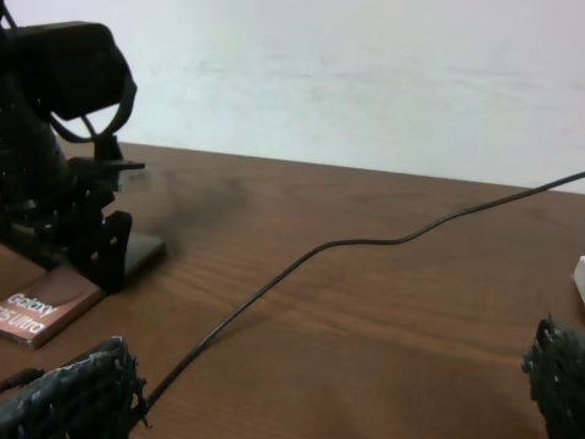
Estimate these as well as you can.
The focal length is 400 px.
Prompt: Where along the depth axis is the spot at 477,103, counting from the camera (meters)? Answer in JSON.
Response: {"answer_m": 0.518}

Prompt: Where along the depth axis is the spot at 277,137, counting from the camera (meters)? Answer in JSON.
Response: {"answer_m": 0.651}

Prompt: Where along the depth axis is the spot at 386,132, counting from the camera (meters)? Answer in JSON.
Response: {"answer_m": 0.583}

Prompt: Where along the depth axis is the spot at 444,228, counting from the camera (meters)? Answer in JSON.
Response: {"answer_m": 0.457}

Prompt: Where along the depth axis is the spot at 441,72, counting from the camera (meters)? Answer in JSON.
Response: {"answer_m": 0.514}

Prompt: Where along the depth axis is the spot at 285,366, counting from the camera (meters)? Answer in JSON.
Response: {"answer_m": 0.298}

